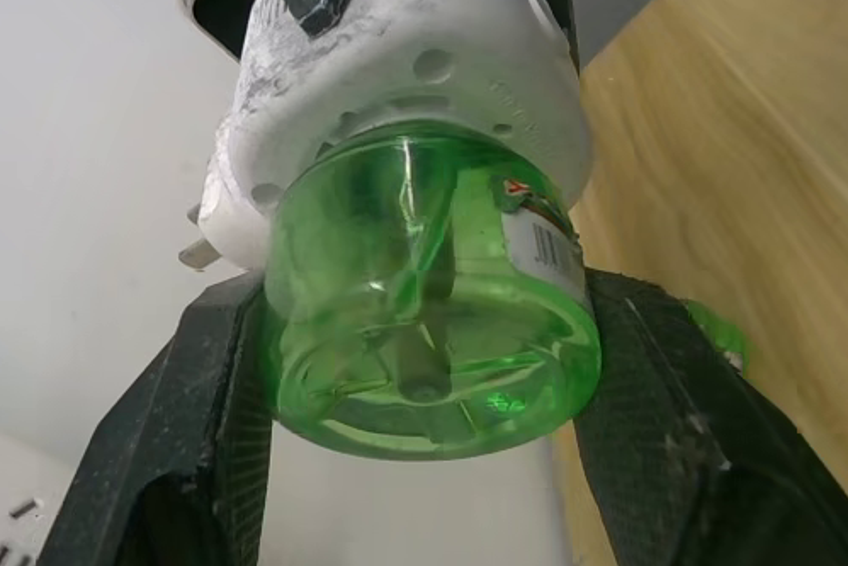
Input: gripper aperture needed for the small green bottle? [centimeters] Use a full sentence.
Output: The small green bottle is roughly 3.8cm across.
